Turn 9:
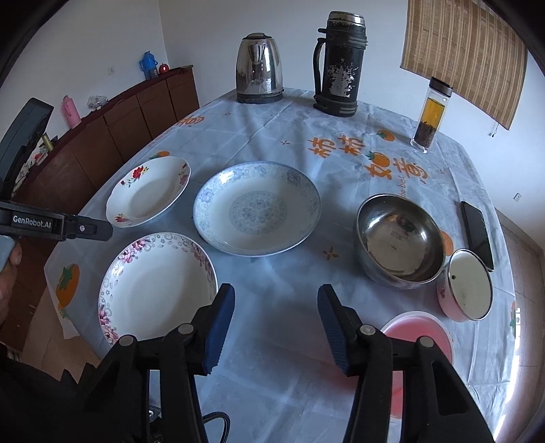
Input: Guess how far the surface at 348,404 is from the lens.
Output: About 157 mm.
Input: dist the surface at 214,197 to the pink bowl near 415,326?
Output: About 316 mm.
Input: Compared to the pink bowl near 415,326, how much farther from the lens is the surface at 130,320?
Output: About 34 mm.
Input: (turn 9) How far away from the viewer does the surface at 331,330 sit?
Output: About 89 mm.
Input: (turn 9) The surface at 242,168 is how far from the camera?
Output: About 324 mm.
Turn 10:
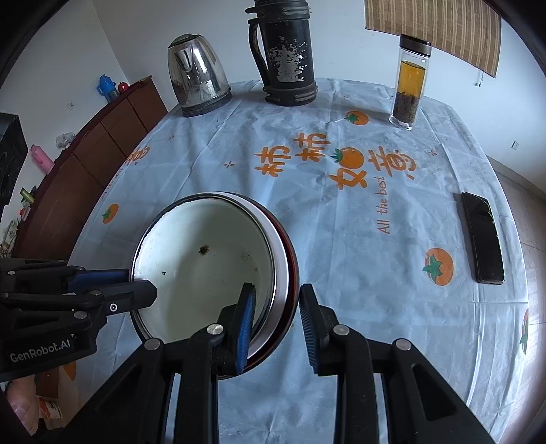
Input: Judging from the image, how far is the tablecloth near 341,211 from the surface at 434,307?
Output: About 177 mm.
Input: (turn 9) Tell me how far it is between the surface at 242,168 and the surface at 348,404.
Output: About 357 mm.
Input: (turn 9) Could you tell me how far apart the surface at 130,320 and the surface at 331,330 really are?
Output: About 247 mm.
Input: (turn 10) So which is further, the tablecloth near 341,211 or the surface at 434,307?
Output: The tablecloth near 341,211.
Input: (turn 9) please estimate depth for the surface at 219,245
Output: About 247 mm.
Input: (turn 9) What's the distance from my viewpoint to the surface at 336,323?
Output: About 84 mm.
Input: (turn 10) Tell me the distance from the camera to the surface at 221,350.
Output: About 71 mm.
